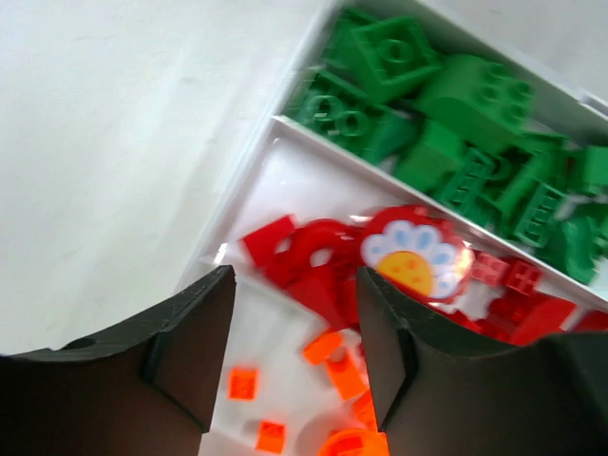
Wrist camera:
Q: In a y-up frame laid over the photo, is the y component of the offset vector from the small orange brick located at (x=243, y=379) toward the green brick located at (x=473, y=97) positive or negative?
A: positive
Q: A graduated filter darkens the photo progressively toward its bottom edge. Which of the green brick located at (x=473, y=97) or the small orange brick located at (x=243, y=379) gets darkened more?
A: the small orange brick
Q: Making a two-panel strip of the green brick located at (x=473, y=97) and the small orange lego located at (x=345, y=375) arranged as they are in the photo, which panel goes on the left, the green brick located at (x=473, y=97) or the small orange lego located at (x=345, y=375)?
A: the small orange lego
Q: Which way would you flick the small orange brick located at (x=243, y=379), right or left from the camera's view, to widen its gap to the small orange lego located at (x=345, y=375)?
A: left
